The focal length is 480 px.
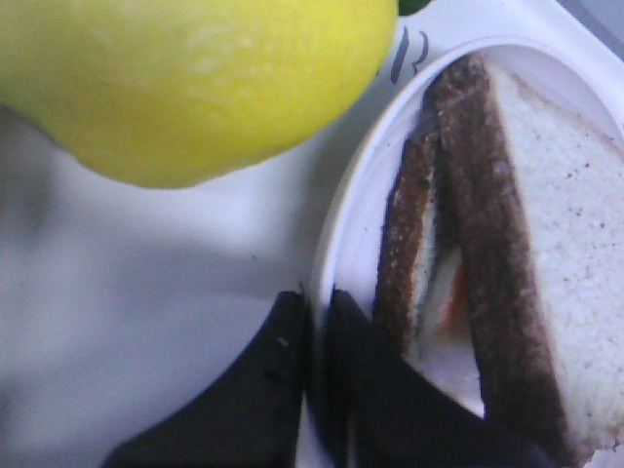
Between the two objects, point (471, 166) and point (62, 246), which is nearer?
point (62, 246)

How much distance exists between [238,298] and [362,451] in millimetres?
76

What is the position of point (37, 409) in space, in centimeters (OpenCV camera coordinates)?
(-6.0, 4.3, 10.5)

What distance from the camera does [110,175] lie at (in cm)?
10.5

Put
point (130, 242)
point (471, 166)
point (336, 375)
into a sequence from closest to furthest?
1. point (336, 375)
2. point (130, 242)
3. point (471, 166)

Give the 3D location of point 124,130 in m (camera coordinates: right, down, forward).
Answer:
(-0.034, -0.015, 0.088)

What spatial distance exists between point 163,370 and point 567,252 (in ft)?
0.39

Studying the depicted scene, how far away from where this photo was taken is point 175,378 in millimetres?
126

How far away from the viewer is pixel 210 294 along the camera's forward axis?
0.14 metres

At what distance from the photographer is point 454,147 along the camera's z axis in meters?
0.15

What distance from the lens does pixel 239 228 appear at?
14.3 cm

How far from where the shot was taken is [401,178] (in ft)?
0.51

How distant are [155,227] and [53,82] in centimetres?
5.2

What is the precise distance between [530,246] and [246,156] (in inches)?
3.26

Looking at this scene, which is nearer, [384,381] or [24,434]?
[384,381]

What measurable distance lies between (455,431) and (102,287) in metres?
0.09

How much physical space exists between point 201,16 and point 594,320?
13.2cm

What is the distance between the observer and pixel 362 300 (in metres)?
0.15

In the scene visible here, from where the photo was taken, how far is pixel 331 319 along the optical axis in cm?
10.7

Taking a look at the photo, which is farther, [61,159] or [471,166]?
[471,166]

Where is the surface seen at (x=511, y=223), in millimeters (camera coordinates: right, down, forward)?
(55, 3, 132)

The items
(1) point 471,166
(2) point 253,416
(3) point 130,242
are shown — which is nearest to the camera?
(2) point 253,416

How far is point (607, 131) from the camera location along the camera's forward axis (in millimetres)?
188
